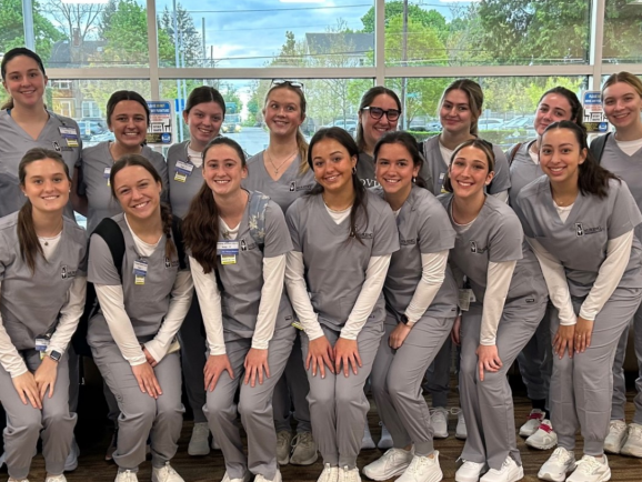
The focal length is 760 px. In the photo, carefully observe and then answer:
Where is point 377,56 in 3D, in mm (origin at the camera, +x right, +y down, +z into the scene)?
(402, -1329, 5664)

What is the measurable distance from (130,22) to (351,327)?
134 inches

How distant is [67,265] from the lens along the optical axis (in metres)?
2.93

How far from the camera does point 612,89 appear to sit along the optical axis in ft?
11.3

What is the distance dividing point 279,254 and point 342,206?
32 centimetres

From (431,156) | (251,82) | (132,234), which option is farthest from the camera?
(251,82)

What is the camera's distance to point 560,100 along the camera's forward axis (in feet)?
12.0

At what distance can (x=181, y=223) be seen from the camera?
10.0ft

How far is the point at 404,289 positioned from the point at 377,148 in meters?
0.59

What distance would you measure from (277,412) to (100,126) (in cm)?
302

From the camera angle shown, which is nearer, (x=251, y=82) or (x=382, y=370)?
(x=382, y=370)

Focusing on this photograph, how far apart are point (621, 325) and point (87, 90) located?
156 inches

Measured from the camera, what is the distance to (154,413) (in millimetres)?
2998

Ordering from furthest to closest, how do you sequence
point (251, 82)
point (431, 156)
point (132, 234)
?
point (251, 82) > point (431, 156) > point (132, 234)

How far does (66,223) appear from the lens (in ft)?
9.76

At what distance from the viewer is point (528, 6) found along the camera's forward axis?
582 centimetres

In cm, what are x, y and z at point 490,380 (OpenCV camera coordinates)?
(69, 57, 311)

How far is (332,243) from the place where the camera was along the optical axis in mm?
3033

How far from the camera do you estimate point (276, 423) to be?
136 inches

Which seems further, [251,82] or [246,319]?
[251,82]

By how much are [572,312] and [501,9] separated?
130 inches

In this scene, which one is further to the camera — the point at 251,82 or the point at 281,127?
the point at 251,82

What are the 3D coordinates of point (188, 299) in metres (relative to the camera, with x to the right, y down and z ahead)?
(-0.54, 0.24, 3.11)
